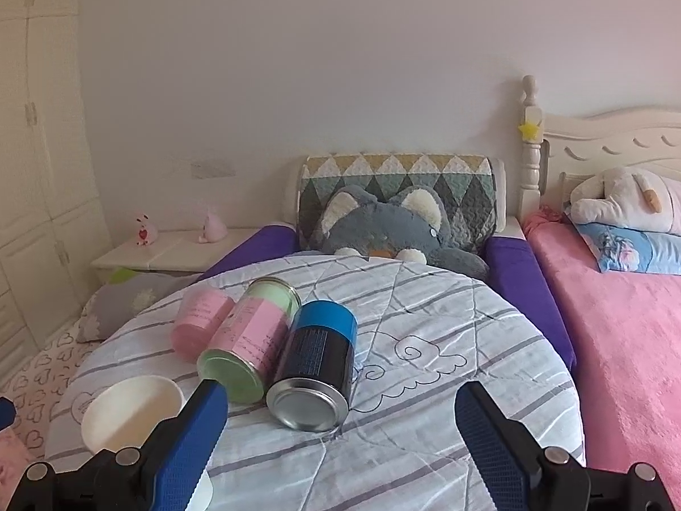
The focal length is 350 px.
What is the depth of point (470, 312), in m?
0.400
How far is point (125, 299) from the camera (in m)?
1.157
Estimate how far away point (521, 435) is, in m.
0.078
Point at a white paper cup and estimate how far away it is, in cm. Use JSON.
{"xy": [120, 419], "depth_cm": 19.8}
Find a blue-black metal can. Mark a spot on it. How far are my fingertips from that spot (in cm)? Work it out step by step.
Where the fingertips would meet: at (342, 391), depth ≈ 12.9 cm
Blue-black metal can: at (309, 393), depth ≈ 24.6 cm
Ahead = object depth − fingertip depth = 24.6 − 12.9 = 11.7 cm
Right of the fingertips ≈ -2.2 cm
Down from the fingertips ≈ 3.5 cm
Distance = √(ahead² + right² + down²) = √(11.7² + (-2.2)² + 3.5²) = 12.4 cm
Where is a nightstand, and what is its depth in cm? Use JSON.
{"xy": [177, 252], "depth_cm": 141.1}
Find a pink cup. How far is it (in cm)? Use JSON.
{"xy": [205, 306], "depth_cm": 36.2}
